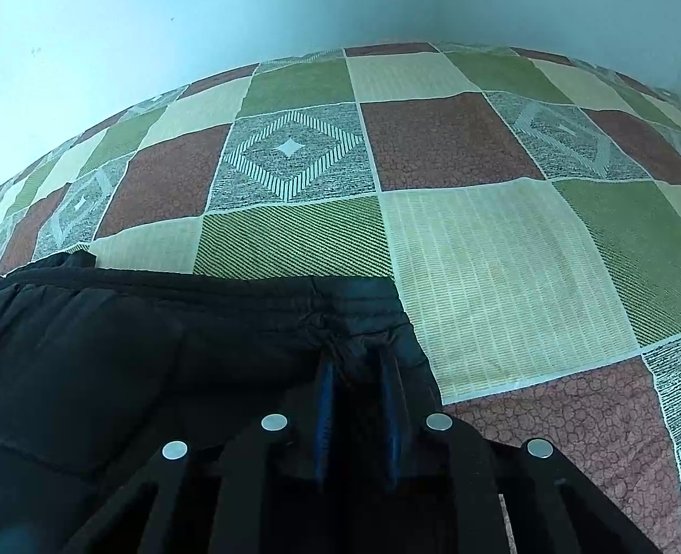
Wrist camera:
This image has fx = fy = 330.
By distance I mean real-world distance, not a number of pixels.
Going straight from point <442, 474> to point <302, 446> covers thirty-three millimetres.
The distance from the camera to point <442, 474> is sixty millimetres.
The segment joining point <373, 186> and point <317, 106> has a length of one hundred thirteen millimetres.
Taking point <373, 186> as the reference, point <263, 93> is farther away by ninety-nine millimetres.
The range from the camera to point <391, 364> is one hundred one millimetres.
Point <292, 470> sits sixty-three millimetres from the camera.
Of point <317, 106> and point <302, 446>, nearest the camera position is point <302, 446>.
